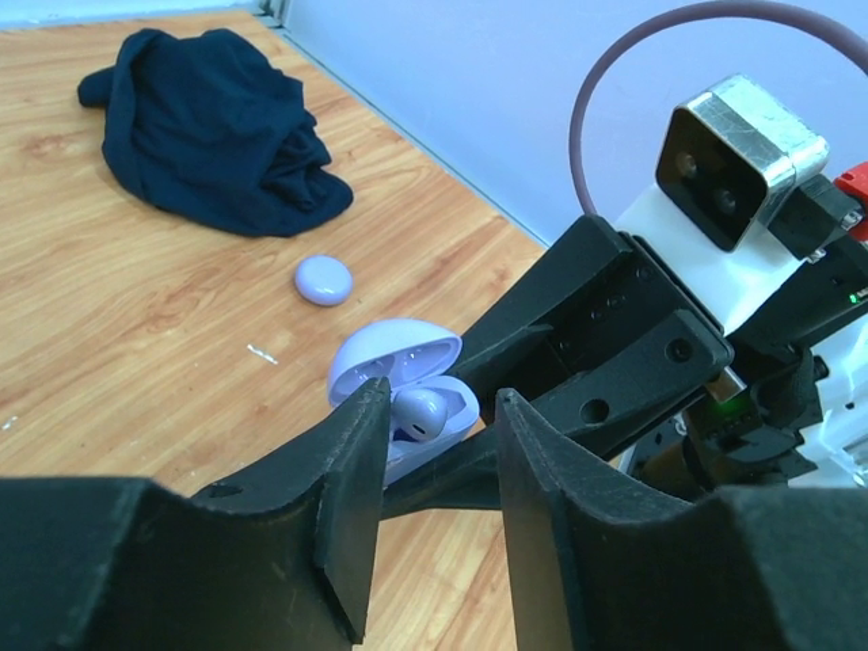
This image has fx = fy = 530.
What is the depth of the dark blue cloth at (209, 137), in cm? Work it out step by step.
Real size ~ 17.5 cm
Edges: (118, 180), (302, 94)
Size in pixels = sqrt((302 - 118)**2 + (180 - 94)**2) = 203 px
Distance = focal length * real size / size in pixels = 530 * 17.5 / 203 = 45.7 cm
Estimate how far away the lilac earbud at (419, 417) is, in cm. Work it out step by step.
Real size ~ 1.6 cm
Edges: (419, 388), (419, 441)
Size in pixels = 441 - 388 = 53 px
Distance = focal length * real size / size in pixels = 530 * 1.6 / 53 = 16.0 cm
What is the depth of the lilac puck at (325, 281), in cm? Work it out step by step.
Real size ~ 4.8 cm
Edges: (297, 267), (348, 293)
Size in pixels = sqrt((348 - 297)**2 + (293 - 267)**2) = 57 px
Distance = focal length * real size / size in pixels = 530 * 4.8 / 57 = 44.6 cm
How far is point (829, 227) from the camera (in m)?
0.151
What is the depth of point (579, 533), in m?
0.057
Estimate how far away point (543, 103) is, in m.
0.670
